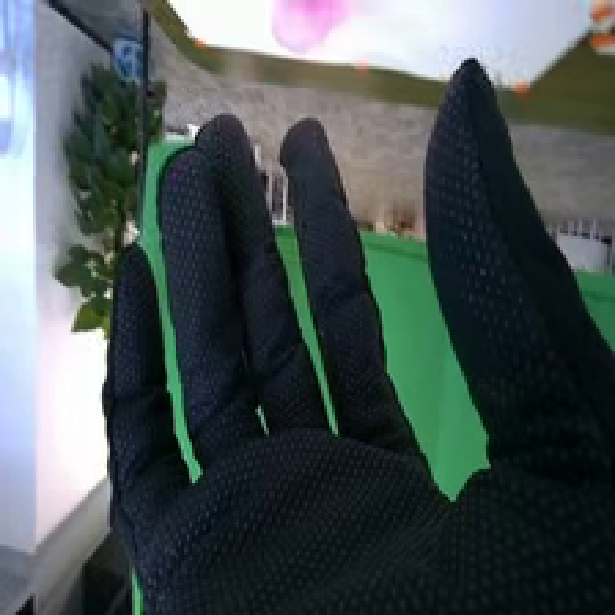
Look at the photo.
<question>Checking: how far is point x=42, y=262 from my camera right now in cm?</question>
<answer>Its depth is about 235 cm.</answer>
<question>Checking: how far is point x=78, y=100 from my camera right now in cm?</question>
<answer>Its depth is about 251 cm.</answer>
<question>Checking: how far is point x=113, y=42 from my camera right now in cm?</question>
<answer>Its depth is about 266 cm.</answer>
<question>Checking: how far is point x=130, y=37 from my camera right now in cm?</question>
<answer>Its depth is about 260 cm.</answer>
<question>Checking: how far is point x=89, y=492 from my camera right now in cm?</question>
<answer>Its depth is about 282 cm.</answer>
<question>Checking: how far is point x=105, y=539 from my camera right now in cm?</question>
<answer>Its depth is about 302 cm.</answer>
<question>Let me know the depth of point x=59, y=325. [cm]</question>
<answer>Around 248 cm.</answer>
